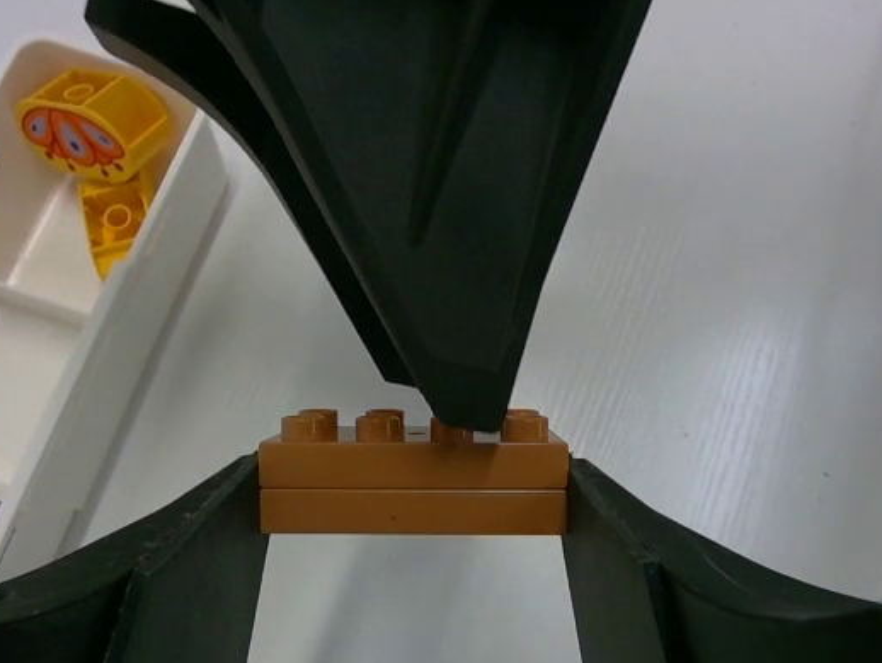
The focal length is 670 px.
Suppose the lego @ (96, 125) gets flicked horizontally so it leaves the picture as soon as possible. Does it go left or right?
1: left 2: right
1
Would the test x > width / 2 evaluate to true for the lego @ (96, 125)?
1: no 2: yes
1
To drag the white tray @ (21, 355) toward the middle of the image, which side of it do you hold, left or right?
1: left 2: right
2
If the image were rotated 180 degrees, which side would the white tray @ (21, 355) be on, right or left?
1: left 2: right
2
